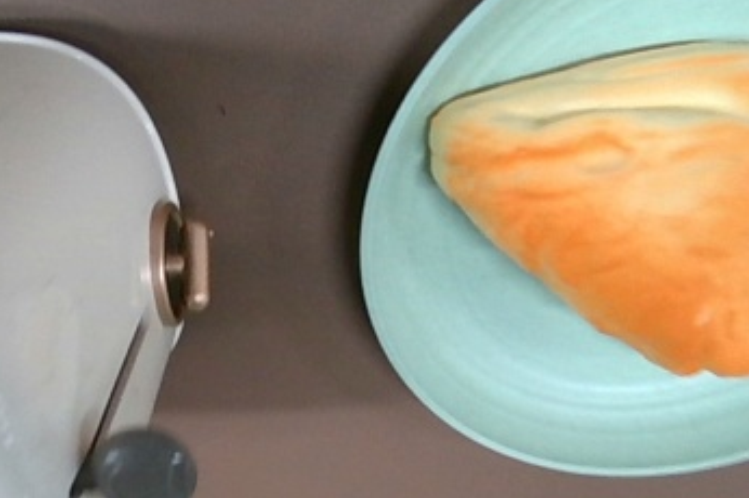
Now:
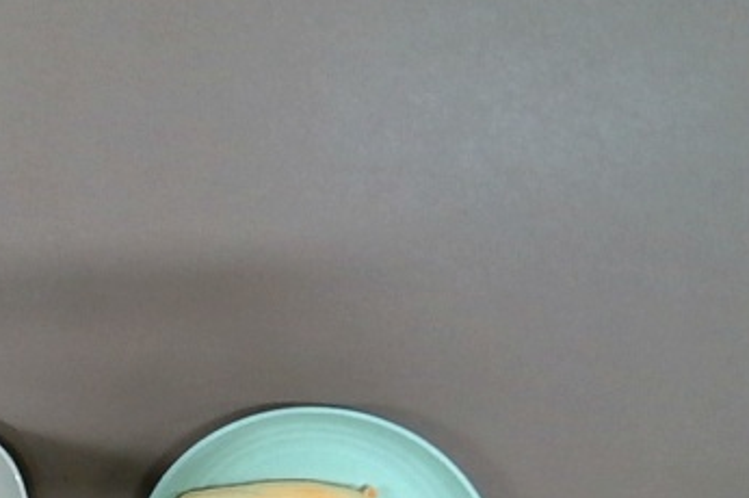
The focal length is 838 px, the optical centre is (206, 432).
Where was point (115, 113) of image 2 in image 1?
out of view
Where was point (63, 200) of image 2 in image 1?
out of view
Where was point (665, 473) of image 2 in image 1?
out of view
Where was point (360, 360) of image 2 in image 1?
out of view
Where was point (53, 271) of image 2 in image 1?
out of view
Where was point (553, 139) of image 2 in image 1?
out of view
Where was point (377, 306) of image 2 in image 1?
out of view
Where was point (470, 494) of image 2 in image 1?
out of view
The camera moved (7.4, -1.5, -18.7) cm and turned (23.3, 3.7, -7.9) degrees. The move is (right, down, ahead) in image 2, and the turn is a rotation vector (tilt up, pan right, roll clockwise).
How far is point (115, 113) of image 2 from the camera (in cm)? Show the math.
Match in image 1: out of view, so can't triangulate
Depth ≈ 42.4 cm
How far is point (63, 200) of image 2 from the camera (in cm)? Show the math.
Match in image 1: out of view, so can't triangulate
Depth ≈ 43.9 cm
